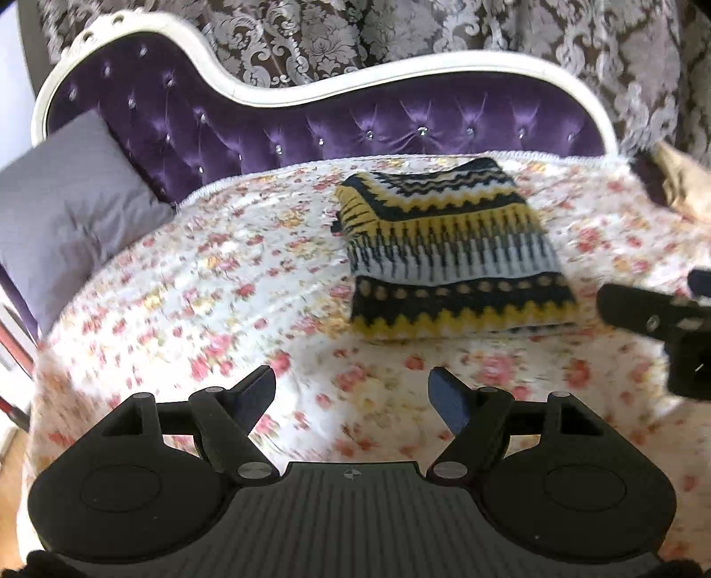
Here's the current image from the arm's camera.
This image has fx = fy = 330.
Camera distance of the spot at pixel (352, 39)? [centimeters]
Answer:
48 cm
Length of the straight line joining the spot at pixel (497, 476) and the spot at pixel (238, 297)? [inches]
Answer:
13 in
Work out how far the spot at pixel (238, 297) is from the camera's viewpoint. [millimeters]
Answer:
348 mm
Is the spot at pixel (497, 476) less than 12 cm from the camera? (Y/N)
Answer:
Y
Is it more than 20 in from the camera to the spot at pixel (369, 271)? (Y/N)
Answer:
N
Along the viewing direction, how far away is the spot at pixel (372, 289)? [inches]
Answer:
10 in
